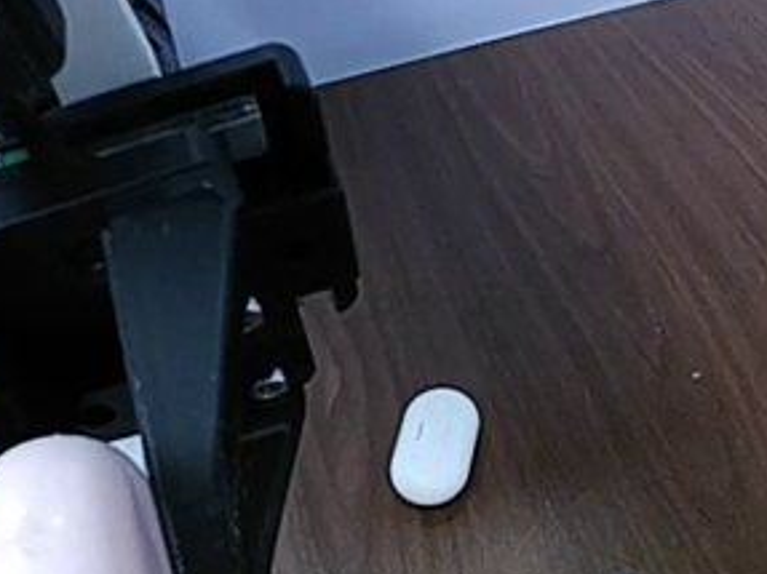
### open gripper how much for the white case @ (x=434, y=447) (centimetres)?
That'd be about 4.4 cm.

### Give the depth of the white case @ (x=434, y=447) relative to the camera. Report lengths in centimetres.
I'd estimate 43.5 cm.

